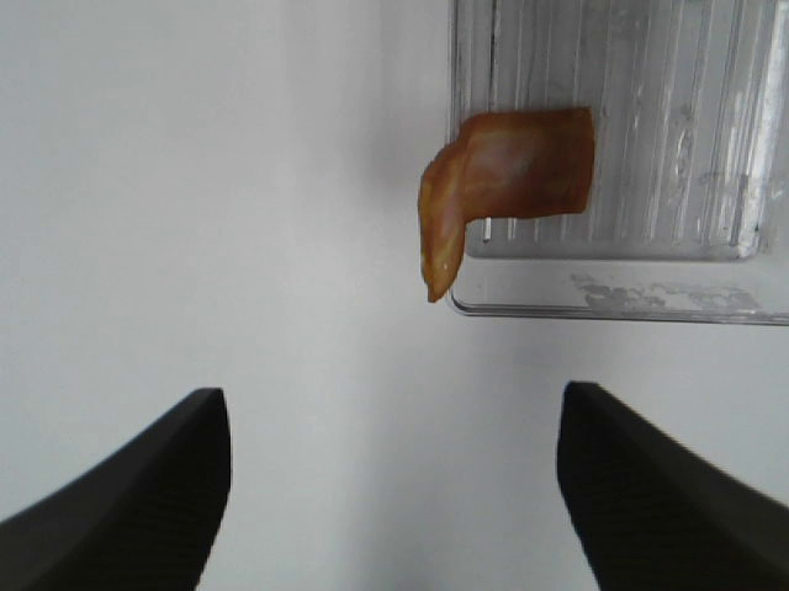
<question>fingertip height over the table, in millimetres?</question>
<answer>145 mm</answer>
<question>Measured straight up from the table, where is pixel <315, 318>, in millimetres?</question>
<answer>0 mm</answer>
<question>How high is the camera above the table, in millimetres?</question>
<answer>251 mm</answer>
